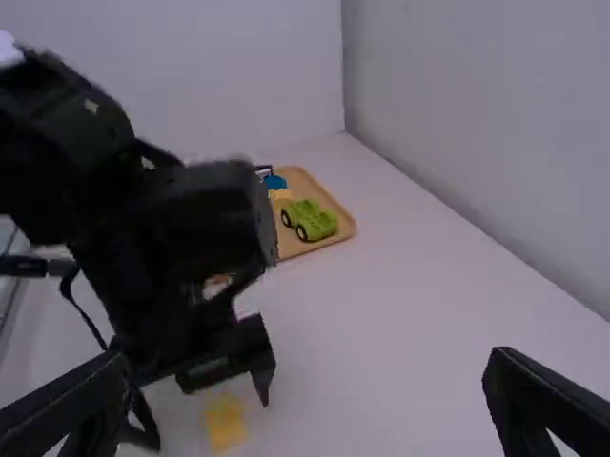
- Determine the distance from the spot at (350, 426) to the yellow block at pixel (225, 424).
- 121 millimeters.
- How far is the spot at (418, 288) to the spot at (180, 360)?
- 328 millimeters.
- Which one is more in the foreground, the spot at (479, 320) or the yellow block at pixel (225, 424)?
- The yellow block at pixel (225, 424).
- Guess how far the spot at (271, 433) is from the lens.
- 351 millimeters.
